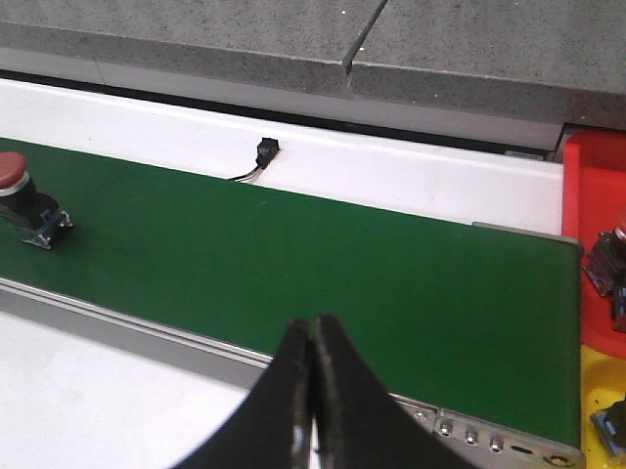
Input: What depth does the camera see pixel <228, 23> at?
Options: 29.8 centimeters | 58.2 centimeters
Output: 58.2 centimeters
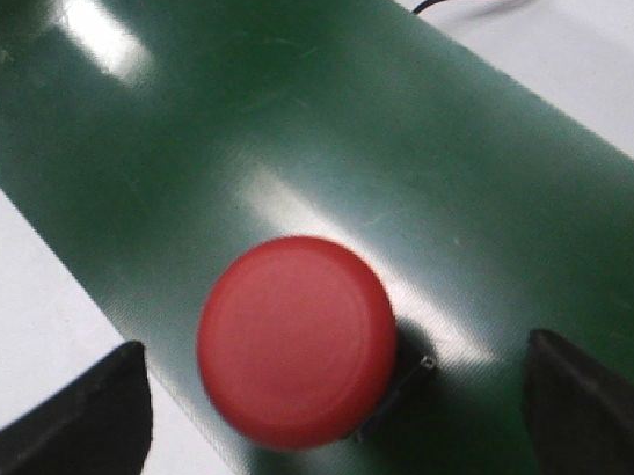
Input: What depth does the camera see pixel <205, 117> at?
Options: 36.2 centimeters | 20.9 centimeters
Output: 20.9 centimeters
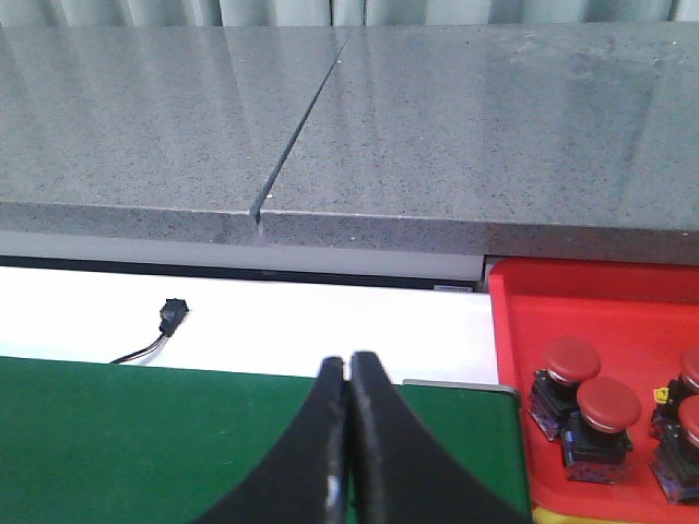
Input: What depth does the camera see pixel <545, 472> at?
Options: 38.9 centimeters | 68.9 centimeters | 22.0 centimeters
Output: 38.9 centimeters
